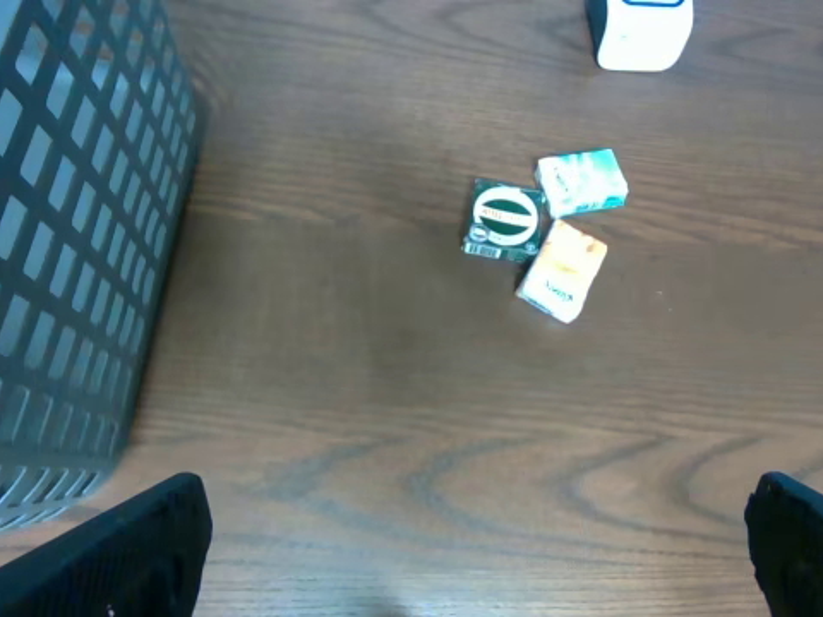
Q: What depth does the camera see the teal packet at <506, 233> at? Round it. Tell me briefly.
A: Its depth is about 19 inches.
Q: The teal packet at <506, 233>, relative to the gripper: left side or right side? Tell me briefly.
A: Right, no doubt.
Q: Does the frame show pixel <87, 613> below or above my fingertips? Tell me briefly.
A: Pixel <87, 613> appears below the fingertips in the frame.
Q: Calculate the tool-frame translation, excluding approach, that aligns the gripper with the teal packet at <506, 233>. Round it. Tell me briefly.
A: It's 1 inch to the right and 3 inches down.
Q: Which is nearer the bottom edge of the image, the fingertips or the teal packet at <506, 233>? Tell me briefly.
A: The fingertips are nearer the bottom of the image than the teal packet at <506, 233>.
